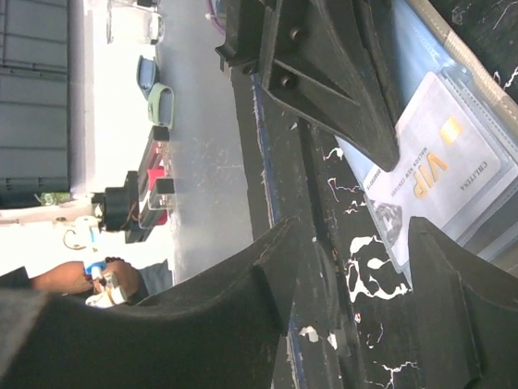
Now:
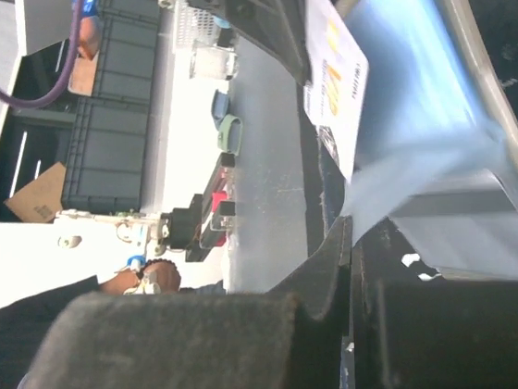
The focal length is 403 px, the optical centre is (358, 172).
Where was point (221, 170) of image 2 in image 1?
[155, 145]
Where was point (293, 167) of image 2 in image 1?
[231, 142]
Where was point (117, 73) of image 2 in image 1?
[23, 37]
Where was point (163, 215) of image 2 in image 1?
[95, 196]
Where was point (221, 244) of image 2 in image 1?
[162, 222]
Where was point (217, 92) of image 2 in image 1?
[142, 58]
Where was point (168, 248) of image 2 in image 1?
[104, 230]
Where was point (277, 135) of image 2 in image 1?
[211, 107]
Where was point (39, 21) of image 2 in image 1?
out of view
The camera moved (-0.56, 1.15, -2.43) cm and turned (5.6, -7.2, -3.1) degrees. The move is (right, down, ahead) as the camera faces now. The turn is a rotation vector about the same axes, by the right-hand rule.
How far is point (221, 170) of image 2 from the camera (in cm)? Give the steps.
In image 1: (155, 145)
Lens distortion: small
Without the rotation = (155, 145) rotated by (-5.6, 7.2, 3.1) degrees = (216, 176)
Shift in y = 176 - 170 = 6 px, too small to triangulate
Depth ≈ 87.3 cm
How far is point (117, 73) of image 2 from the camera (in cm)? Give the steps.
In image 1: (23, 37)
Lens distortion: too large to triangulate
Depth ≈ 232.7 cm
